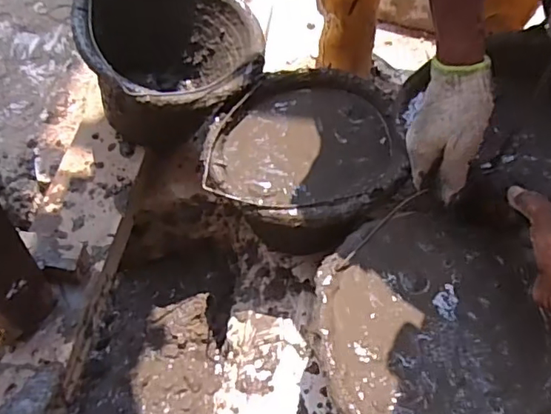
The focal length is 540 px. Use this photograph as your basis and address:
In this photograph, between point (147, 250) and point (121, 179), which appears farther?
point (147, 250)

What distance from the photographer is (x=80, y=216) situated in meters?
0.707

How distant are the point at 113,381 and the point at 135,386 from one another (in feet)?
0.116

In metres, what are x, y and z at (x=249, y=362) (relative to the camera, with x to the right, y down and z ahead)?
(-0.033, 0.193, 0.666)

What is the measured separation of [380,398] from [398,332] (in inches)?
2.67

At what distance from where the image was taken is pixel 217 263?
0.845 m

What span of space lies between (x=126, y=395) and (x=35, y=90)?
537 millimetres

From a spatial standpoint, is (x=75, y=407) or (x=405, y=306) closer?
(x=405, y=306)

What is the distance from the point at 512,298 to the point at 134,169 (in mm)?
503

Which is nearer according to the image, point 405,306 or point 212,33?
point 405,306

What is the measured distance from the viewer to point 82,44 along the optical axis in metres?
0.640

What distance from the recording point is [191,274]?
84.9 centimetres

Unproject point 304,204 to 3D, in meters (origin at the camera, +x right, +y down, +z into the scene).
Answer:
(0.033, -0.002, 0.626)

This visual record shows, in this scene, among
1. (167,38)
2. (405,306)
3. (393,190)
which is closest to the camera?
(405,306)

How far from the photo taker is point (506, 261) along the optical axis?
1.863 ft

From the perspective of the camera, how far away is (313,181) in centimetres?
65.8

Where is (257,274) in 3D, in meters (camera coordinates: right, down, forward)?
(-0.025, 0.093, 0.744)

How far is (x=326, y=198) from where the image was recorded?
2.104 feet

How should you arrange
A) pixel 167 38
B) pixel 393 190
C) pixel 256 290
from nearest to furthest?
1. pixel 393 190
2. pixel 256 290
3. pixel 167 38

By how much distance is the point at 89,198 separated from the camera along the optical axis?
28.63 inches

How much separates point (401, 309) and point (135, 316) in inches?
18.14

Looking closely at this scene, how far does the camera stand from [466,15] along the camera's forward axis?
50.8cm

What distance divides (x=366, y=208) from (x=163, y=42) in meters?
0.413
